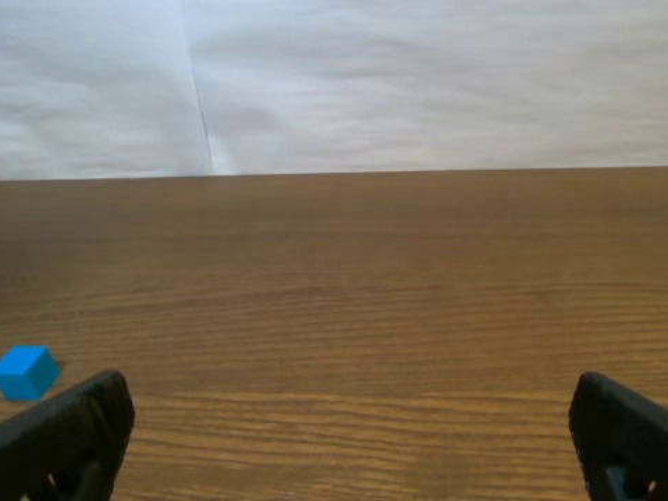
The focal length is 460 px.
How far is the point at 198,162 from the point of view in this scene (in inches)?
25.45

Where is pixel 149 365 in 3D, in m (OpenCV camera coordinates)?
(-0.139, 0.087, 0.348)

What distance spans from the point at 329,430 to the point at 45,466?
0.231m

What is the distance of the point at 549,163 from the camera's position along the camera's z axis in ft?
1.991

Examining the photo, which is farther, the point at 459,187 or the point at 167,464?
the point at 459,187

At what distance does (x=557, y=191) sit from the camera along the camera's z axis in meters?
0.555

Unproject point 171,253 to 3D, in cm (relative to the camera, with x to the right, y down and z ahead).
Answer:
(-16.8, 0.4, 48.1)

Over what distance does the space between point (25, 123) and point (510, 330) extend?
2.204 feet

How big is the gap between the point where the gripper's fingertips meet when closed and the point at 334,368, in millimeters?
240

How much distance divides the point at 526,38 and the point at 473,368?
40.9 cm

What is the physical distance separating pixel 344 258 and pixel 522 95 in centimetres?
32.0

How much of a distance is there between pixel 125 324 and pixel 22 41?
0.429 meters

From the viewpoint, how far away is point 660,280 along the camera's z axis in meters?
0.395

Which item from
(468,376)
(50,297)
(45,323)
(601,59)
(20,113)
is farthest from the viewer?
(20,113)

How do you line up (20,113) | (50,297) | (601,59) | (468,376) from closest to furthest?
(468,376)
(50,297)
(601,59)
(20,113)

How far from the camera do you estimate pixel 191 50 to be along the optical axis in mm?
565

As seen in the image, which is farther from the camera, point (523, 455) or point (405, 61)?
point (405, 61)

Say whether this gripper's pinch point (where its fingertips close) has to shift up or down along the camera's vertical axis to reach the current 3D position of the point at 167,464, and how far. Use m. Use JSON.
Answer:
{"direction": "down", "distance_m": 0.098}

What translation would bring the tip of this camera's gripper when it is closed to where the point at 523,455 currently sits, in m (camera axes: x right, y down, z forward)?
(0.109, 0.090, 0.164)

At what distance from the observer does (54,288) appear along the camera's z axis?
0.442 m

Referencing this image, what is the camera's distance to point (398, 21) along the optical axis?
52.7cm

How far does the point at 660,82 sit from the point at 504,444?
51.4cm

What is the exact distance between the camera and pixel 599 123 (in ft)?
1.879

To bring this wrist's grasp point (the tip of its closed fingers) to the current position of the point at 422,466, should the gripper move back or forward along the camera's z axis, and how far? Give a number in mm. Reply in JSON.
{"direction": "forward", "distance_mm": 163}

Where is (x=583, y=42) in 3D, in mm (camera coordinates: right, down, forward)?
(293, -244, 523)

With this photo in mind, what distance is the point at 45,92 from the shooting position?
2.005 ft

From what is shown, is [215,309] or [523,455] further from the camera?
[215,309]
